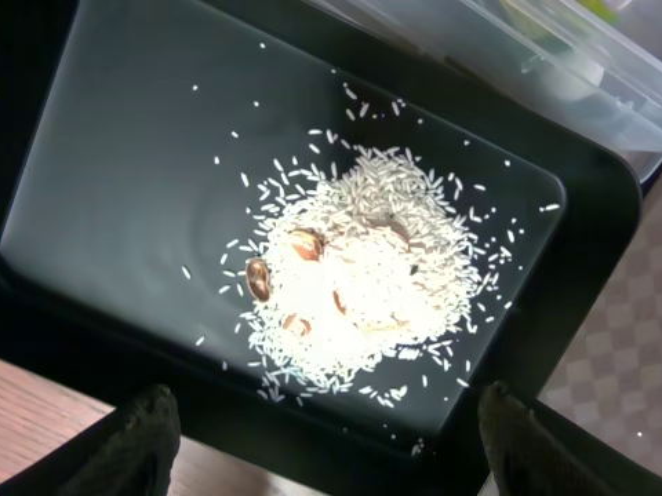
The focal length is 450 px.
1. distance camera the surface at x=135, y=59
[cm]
20.6 cm or so.
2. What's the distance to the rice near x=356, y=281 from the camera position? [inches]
Estimated at 8.4 in.
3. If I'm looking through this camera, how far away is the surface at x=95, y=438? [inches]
It's roughly 2.7 in from the lens.
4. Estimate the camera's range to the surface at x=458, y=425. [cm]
Close to 23.5 cm.
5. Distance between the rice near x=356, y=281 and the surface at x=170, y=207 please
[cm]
About 9.8 cm, straight-line.
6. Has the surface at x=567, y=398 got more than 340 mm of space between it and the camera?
no
